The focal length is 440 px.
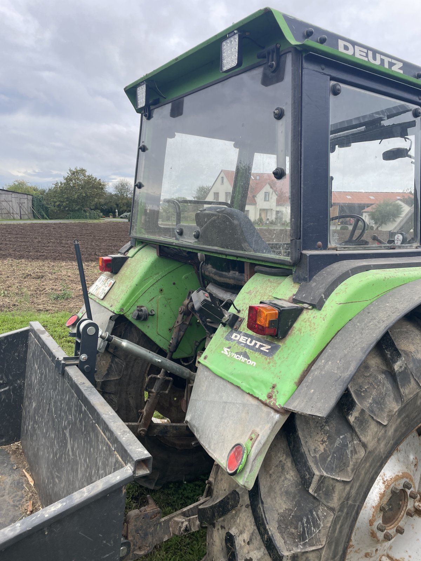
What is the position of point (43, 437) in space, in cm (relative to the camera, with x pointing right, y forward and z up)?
(-85, 221, -79)

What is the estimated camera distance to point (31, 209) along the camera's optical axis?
41.4 meters

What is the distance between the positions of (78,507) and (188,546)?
4.59 feet

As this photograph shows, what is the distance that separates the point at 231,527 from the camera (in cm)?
155

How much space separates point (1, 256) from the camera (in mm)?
11820

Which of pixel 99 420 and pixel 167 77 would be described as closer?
pixel 99 420

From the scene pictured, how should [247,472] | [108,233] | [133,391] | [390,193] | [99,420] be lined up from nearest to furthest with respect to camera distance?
[247,472]
[99,420]
[390,193]
[133,391]
[108,233]

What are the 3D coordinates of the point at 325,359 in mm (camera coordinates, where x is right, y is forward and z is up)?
(398, 1508, -273)

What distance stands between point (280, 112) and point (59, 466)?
1840 millimetres

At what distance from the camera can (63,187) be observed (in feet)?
147

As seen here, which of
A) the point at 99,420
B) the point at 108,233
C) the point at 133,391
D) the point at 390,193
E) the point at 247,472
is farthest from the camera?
the point at 108,233

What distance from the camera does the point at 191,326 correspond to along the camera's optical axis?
2.69 m

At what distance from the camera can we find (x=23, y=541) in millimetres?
1155

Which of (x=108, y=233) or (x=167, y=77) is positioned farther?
(x=108, y=233)

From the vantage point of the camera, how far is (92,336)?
2018 millimetres

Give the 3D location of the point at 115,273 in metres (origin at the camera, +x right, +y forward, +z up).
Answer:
(-0.62, 2.84, 0.05)

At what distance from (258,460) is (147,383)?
133 centimetres

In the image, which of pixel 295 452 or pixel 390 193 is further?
pixel 390 193

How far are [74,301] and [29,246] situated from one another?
27.1 feet

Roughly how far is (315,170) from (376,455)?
110cm

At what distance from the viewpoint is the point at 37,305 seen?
6992mm

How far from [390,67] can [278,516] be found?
1.91 m

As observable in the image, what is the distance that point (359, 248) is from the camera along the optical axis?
6.61 feet
